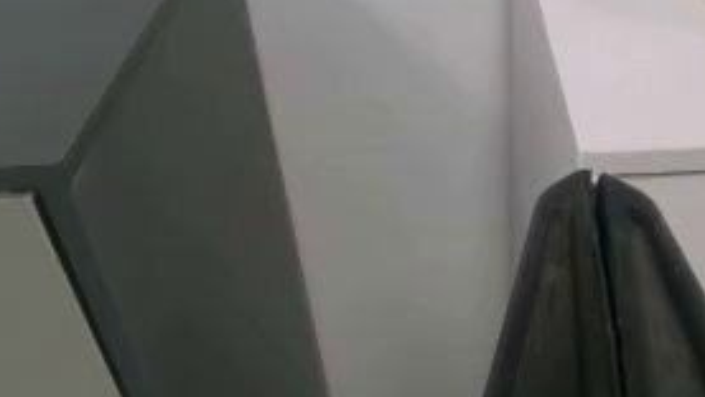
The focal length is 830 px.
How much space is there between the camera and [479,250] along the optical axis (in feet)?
1.968

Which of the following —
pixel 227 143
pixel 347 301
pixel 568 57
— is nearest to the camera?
pixel 568 57

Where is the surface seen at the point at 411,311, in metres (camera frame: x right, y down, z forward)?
(0.046, 0.087, 0.639)

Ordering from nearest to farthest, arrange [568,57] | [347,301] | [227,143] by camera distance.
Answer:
[568,57]
[227,143]
[347,301]

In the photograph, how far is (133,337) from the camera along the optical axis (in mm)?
313

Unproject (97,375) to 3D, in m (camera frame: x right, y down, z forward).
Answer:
(-0.089, 0.064, 0.320)

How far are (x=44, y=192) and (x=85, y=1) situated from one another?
12.9 centimetres

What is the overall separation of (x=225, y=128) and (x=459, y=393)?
0.346 m

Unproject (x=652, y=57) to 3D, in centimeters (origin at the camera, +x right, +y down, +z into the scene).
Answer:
(11.0, -5.3, 29.4)

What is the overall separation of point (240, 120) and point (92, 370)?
0.188 meters

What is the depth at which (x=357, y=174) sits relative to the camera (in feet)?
1.871

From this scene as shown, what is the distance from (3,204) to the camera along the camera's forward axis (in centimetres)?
27.7

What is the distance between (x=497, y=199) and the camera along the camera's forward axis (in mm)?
574

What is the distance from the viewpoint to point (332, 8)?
0.503 m

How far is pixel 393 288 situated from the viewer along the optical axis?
626 mm

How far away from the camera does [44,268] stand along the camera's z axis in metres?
0.291

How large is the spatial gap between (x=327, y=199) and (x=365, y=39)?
123 millimetres

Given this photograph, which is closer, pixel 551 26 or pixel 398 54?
pixel 551 26

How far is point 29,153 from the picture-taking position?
0.282 m

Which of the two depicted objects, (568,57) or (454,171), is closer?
(568,57)

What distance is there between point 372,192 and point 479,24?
0.141m

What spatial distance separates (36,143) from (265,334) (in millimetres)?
226
